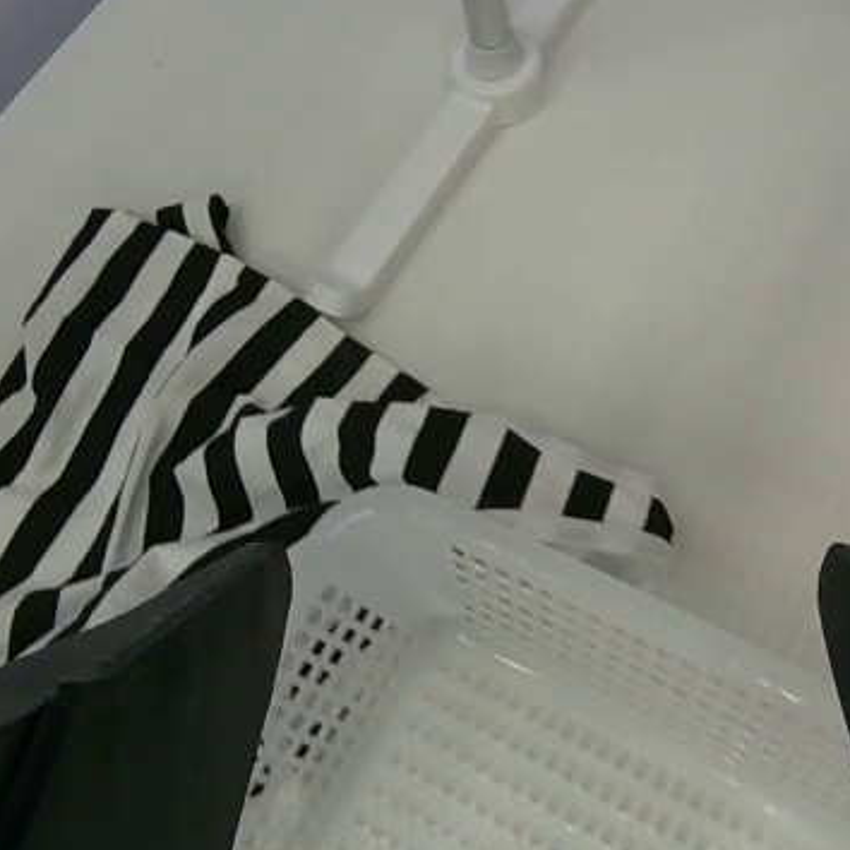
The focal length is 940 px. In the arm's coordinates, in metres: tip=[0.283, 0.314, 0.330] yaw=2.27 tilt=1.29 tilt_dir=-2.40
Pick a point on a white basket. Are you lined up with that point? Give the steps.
White basket: at (543, 791)
Where the gripper would land if it went straight down: (648, 762)
Error right in the picture ≈ -0.049 m
Error up in the picture ≈ -0.011 m
Picture right, in the arm's axes = (cos(yaw), sin(yaw)) = (cos(2.27), sin(2.27)) = (-0.644, 0.765)
Picture up, in the arm's axes = (-sin(yaw), cos(yaw)) = (-0.765, -0.644)
Move = error right × picture right + error up × picture up = -0.049 × (-0.644, 0.765) + (-0.011) × (-0.765, -0.644) = (0.040, -0.030) m
Target = tip + move = (0.283, 0.314) + (0.040, -0.030) = (0.323, 0.284) m
Length of the move = √(0.040² + (-0.030)²) = 0.050 m
Lined up (within 0.02 m)? 0.050 ≥ 0.02, so no
